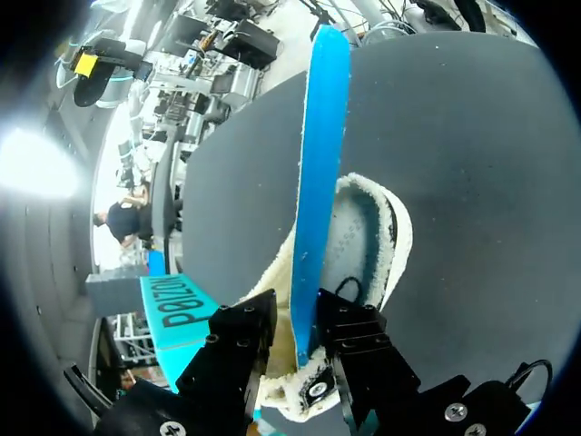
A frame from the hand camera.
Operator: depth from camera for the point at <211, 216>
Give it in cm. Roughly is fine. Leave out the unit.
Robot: 37
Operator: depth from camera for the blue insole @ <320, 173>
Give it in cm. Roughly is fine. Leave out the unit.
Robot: 7
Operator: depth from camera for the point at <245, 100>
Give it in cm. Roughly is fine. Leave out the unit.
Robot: 160
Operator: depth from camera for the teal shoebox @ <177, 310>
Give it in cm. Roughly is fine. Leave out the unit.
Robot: 28
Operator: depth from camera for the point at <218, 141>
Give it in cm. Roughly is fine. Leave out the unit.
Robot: 38
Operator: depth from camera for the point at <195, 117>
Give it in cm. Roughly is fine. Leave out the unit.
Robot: 253
